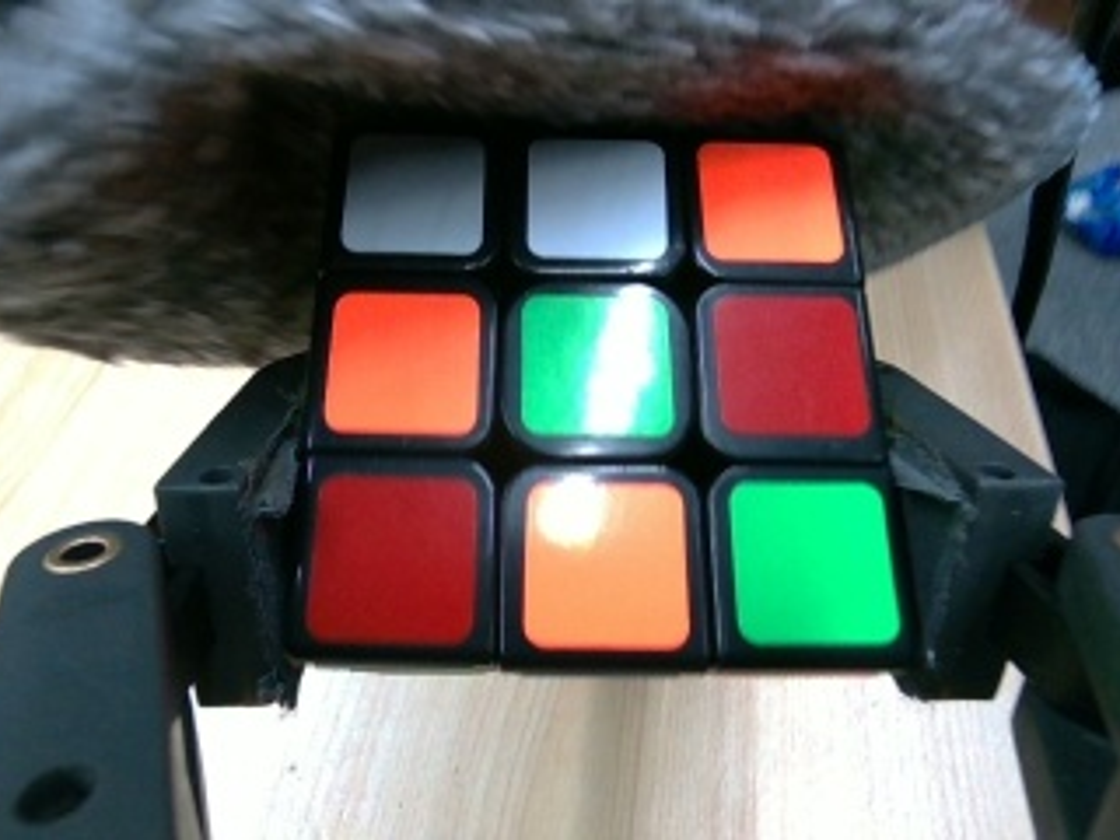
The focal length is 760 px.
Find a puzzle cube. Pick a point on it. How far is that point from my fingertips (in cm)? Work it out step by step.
Where the fingertips would meet: pixel (589, 433), depth ~ 11.2 cm
Puzzle cube: pixel (593, 397), depth ~ 8.3 cm
Ahead = object depth - fingertip depth = 8.3 - 11.2 = -2.9 cm
Right of the fingertips ~ -0.2 cm
Down from the fingertips ~ -0.4 cm
Total distance = sqrt(ahead**2 + right**2 + down**2) = sqrt((-2.9)**2 + (-0.2)**2 + (-0.4)**2) = 2.9 cm
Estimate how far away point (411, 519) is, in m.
0.079
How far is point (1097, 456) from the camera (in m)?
0.307
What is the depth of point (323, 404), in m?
0.082
